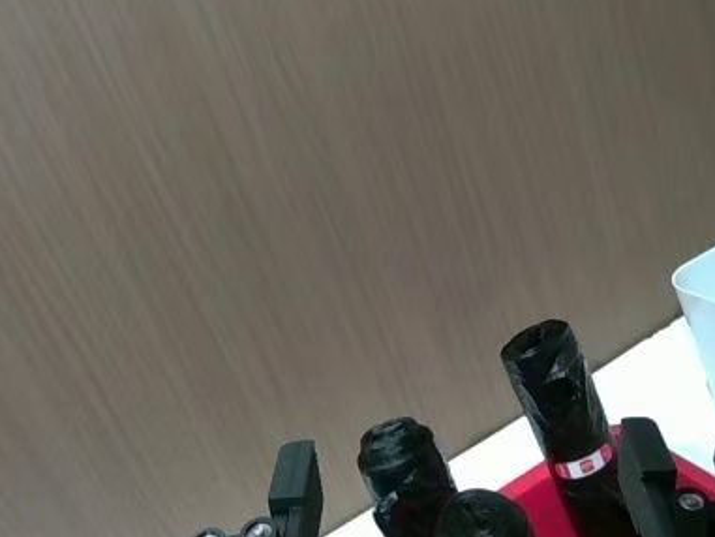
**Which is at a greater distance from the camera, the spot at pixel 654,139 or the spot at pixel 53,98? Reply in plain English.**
It would be the spot at pixel 654,139.

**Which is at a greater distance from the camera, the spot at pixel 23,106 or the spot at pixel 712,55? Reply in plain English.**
It would be the spot at pixel 712,55.

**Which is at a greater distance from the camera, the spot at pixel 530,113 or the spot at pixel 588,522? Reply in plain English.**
It would be the spot at pixel 530,113.

